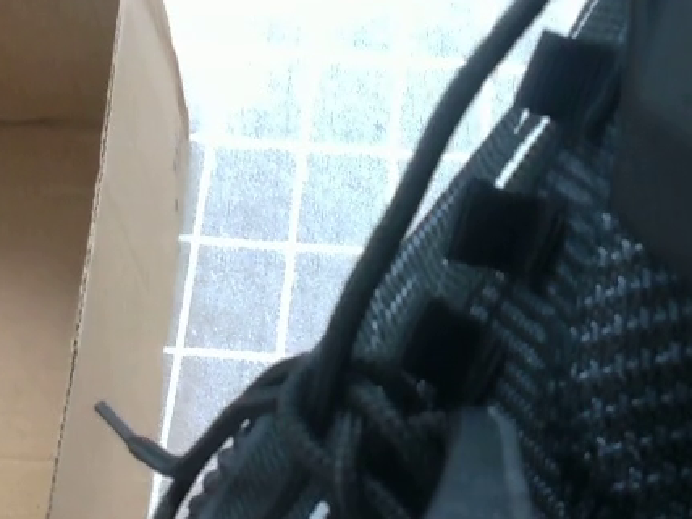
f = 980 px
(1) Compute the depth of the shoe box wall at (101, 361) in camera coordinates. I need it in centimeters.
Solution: 26.5cm
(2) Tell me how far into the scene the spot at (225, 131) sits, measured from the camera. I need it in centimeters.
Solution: 42.0cm
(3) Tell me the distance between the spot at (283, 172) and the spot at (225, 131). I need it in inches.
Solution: 1.3in
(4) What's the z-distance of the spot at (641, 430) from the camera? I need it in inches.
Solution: 4.0in
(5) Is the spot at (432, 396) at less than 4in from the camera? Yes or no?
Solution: No
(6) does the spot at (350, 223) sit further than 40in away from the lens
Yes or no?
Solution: No
